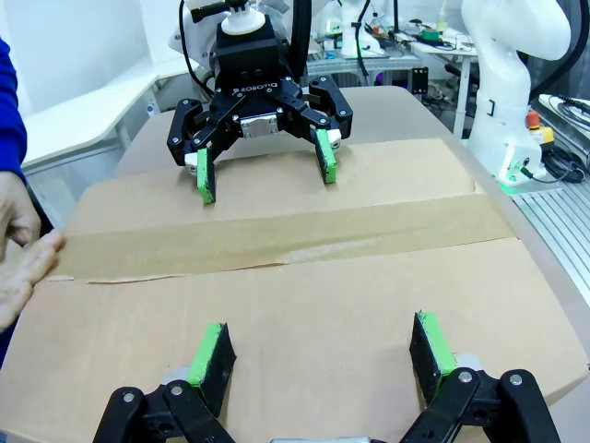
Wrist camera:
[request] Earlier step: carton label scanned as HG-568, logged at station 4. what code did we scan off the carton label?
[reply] HG-568
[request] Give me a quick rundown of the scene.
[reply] A large brown cardboard box sits on a grey table in a lab-like room, with a black gripper with green finger pads over its far side and another gripper's fingers in the foreground. A person's hands are at the left edge. White robot arms, cables and work surfaces are in the background.
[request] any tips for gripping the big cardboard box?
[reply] Grip gently, avoid crushing the cardboard
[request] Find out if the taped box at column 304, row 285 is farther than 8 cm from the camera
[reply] Yes
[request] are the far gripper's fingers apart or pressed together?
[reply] Apart
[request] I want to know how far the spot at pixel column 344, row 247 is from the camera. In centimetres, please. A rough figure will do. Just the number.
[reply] 19
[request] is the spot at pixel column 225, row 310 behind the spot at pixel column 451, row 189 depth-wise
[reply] No
